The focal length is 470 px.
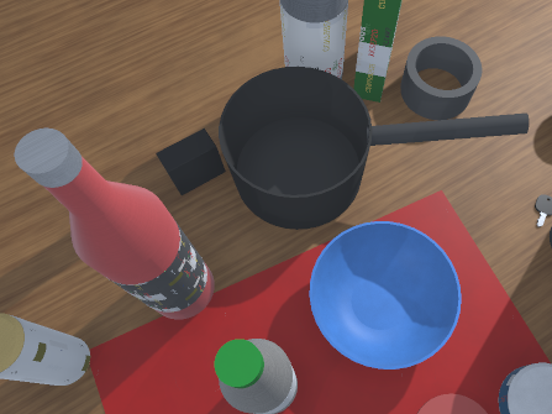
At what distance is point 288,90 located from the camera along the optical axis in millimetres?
600

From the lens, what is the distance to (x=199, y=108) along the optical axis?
669mm

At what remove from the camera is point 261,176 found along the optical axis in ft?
2.01

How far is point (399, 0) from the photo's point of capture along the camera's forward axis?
0.50 metres

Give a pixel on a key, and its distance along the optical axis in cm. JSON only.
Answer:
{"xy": [545, 208], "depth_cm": 56.5}

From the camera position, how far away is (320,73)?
56.3 cm

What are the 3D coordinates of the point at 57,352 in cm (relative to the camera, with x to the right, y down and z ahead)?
(-20.8, 14.1, 46.8)

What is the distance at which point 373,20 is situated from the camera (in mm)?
533

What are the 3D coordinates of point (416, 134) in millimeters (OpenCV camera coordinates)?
(156, -80, 510)

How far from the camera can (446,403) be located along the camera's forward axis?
47.8 centimetres

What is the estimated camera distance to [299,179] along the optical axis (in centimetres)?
60.7
